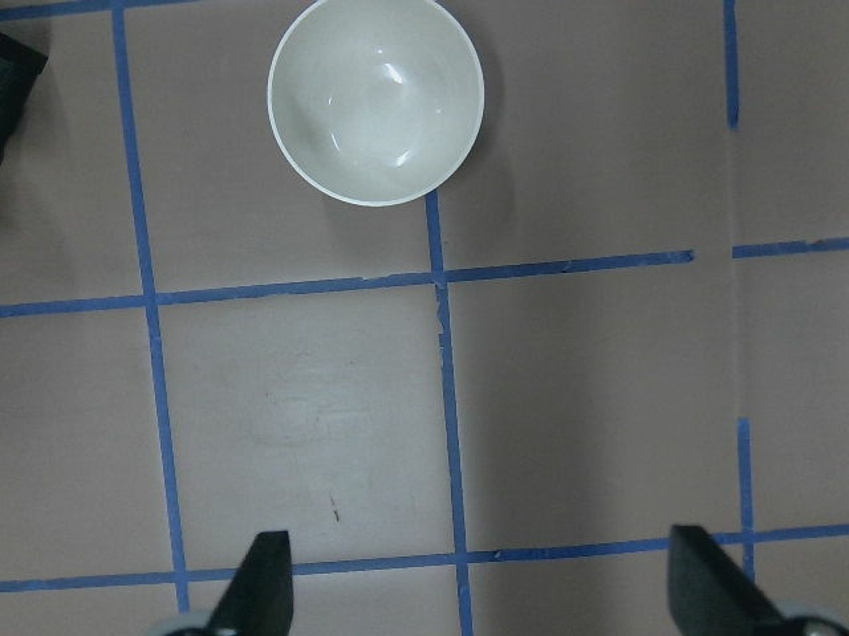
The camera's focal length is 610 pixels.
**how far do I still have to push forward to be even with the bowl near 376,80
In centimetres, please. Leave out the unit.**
35.2

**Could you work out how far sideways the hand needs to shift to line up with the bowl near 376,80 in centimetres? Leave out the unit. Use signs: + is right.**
-5.4

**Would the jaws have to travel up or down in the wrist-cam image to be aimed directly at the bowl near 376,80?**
up

